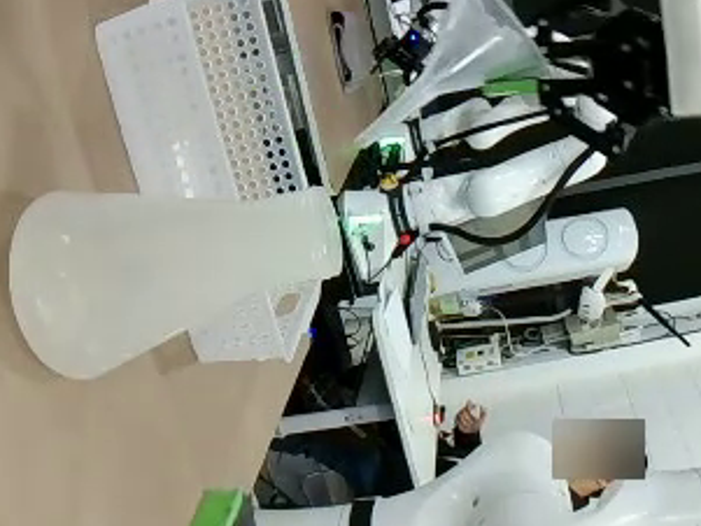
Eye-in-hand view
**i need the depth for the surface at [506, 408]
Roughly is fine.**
459 cm.

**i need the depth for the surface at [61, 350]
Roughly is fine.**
43 cm.

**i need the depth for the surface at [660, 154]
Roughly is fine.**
467 cm.

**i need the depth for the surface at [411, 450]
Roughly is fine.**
207 cm.

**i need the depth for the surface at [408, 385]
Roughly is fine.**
217 cm.

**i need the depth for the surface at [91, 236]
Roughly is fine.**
42 cm.

